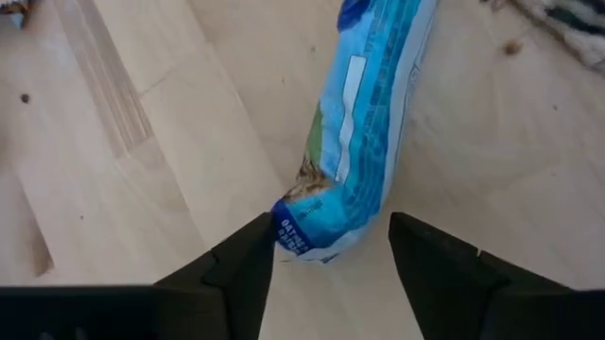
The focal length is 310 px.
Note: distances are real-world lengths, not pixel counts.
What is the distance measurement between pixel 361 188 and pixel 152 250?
113 millimetres

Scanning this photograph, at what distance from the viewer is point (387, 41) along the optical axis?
90 millimetres

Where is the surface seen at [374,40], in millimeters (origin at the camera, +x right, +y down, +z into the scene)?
(21, -39, 90)

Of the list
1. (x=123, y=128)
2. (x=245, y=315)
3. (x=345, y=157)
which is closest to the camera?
(x=245, y=315)

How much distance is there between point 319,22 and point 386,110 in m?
0.055

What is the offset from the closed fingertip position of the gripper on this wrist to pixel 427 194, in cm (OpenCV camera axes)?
(3.5, -1.0, 0.5)

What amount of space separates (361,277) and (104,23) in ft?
0.566

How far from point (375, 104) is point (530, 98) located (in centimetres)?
5.7

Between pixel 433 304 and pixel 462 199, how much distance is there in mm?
47

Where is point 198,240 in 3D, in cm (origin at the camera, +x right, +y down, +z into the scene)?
(-4.9, 3.2, 14.2)

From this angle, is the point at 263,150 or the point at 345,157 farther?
the point at 263,150

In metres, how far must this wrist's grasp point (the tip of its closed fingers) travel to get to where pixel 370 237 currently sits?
0.021

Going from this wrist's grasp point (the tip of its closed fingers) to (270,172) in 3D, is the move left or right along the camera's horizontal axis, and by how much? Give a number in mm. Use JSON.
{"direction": "left", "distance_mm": 25}

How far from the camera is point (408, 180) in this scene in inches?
4.55

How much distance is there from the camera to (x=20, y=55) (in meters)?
0.169

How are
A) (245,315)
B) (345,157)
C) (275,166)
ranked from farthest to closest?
(275,166) → (345,157) → (245,315)

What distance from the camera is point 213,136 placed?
0.453 ft

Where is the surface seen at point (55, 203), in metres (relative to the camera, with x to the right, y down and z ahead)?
(-0.137, 0.018, 0.166)

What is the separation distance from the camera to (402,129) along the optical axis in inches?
4.52

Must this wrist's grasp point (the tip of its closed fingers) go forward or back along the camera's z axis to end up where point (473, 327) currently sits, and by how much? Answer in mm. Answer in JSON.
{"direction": "back", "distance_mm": 46}

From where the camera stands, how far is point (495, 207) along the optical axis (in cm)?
10.8

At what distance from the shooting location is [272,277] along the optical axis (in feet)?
0.435

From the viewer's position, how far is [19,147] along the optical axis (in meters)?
0.172

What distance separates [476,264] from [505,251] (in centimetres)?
5.3

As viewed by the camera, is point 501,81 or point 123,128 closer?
point 501,81

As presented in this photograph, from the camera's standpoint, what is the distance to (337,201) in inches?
3.72

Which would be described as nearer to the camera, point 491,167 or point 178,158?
point 491,167
